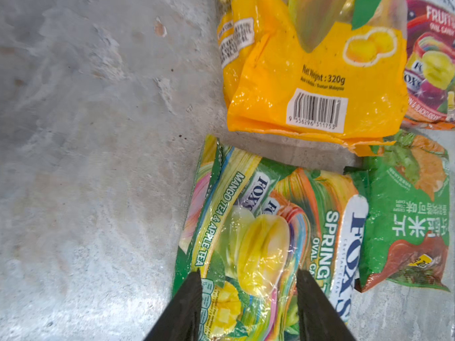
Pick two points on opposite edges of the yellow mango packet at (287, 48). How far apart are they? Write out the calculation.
Physical size ≈ 13.1 cm
Opposite edges: (219, 48), (406, 48)
Size in the image = 406 − 219 = 187 px
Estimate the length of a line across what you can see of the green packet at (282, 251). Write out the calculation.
Physical size ≈ 12.8 cm
Opposite edges: (182, 233), (357, 265)
Size in the image = √((357 − 182)² + (265 − 233)²) = 178 px
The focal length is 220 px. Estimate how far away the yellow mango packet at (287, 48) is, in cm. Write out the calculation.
Depth = focal length × physical size / size in the image = 220 × 13.1 / 187 = 15.4 cm
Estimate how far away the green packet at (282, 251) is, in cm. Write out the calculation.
Depth = focal length × physical size / size in the image = 220 × 12.8 / 178 = 15.8 cm
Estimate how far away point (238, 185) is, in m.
0.149
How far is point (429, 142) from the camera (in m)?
0.228
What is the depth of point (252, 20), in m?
0.130
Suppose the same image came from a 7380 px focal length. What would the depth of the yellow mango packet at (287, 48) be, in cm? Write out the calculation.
Depth = focal length × physical size / size in the image = 7380 × 13.1 / 187 = 517.0 cm
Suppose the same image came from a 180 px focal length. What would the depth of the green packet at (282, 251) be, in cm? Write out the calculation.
Depth = focal length × physical size / size in the image = 180 × 12.8 / 178 = 12.9 cm
